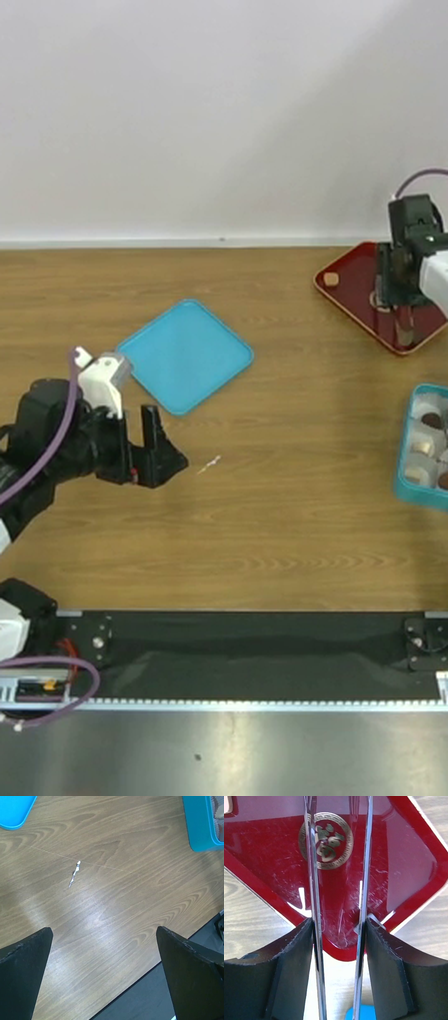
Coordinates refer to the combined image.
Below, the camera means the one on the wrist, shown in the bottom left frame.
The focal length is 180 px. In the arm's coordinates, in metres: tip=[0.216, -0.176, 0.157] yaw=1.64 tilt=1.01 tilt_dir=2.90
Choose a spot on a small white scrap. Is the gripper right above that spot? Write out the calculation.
Small white scrap: at (73, 875)
Spot straight below the gripper: (62, 925)
Gap right in the image ≈ 0.018 m
Gap up in the image ≈ 0.081 m
Image right, in the arm's axes = (cos(yaw), sin(yaw)) = (cos(1.64), sin(1.64)) = (-0.069, 0.998)
Image up, in the arm's axes = (-sin(yaw), cos(yaw)) = (-0.998, -0.069)
Move = gap right × image right + gap up × image up = 0.018 × (-0.069, 0.998) + 0.081 × (-0.998, -0.069) = (-0.082, 0.012) m
Goal = tip + move = (0.216, -0.176) + (-0.082, 0.012) = (0.134, -0.164) m
Length of the move = √((-0.082)² + 0.012²) = 0.083 m
Lined up (within 0.02 m)? 0.083 ≥ 0.02, so no
